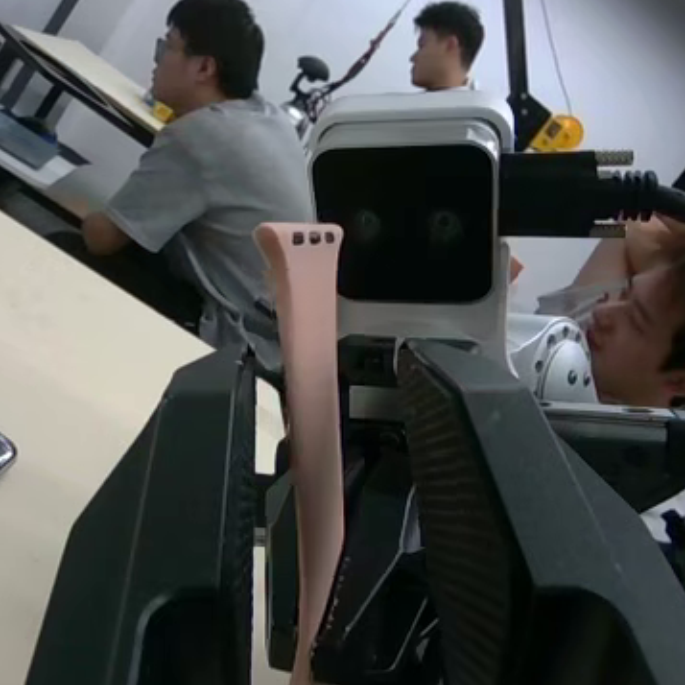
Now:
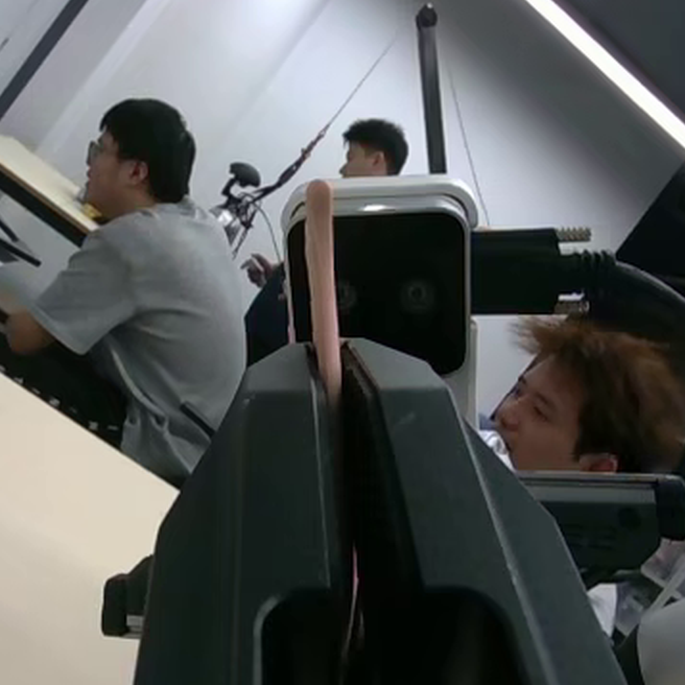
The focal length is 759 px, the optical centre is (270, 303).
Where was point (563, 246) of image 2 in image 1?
moved
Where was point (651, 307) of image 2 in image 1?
moved
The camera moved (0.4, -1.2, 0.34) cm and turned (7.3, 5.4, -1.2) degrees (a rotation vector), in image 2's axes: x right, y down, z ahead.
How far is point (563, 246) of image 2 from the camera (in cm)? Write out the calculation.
Same point in image 1: it moved, so can't triangulate
Depth by eye: about 17.9 cm
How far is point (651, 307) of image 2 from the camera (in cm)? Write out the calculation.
Same point in image 1: it moved, so can't triangulate
Depth by eye: about 17.9 cm
